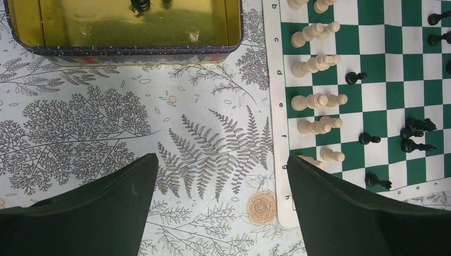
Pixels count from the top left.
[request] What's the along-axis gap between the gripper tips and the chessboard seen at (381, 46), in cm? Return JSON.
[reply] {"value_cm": 20}
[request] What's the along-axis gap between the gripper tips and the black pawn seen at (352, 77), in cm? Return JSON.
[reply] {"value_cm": 15}
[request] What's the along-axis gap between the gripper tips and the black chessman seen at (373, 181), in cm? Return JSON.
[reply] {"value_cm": 6}
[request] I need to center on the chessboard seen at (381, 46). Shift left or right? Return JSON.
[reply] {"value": "right"}
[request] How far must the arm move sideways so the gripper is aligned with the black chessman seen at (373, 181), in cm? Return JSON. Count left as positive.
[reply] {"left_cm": -19}
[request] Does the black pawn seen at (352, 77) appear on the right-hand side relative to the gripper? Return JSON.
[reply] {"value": true}
